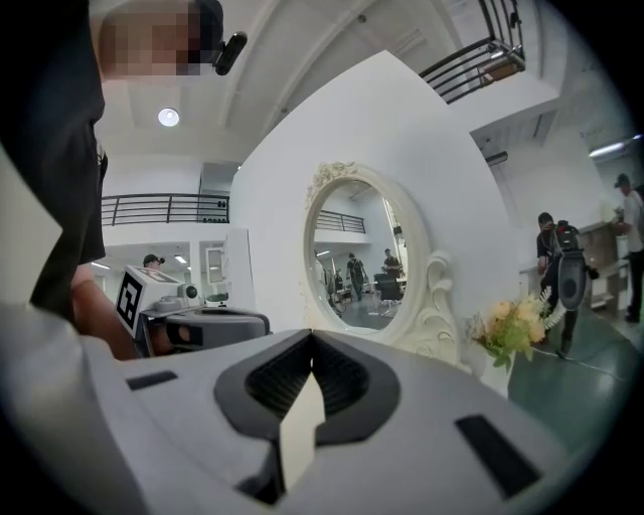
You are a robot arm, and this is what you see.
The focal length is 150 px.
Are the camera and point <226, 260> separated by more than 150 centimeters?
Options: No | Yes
Yes
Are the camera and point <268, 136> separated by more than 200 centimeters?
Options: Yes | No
No
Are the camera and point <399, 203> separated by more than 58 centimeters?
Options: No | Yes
No
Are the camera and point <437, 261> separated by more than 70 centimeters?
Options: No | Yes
No
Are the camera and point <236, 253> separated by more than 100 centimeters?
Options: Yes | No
Yes
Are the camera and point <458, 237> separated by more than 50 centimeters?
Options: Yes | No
No
